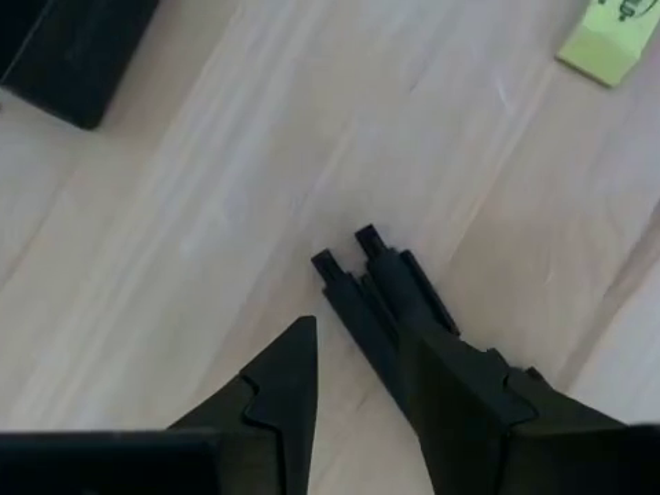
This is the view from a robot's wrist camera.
Question: Is the gap between the camera and the spot at pixel (0, 253) smaller than 10 centimeters?
Answer: no

Question: Could you estimate how far the spot at pixel (453, 319) is from the camera? A rough figure will do. Tell me briefly.
Answer: That's 13 centimeters.

Question: Find the depth of the spot at pixel (252, 180). A rough figure will do. Tell me briefly.
Answer: That's 13 centimeters.

Question: How far is the spot at pixel (653, 366) from me, looking through this camera? A rough figure will do. Tell me briefly.
Answer: Roughly 13 centimeters from the viewpoint.

Question: So how far is the spot at pixel (653, 366) from the spot at pixel (453, 319)? A rough figure will do. Tell me briefly.
Answer: The distance is about 6 centimeters.

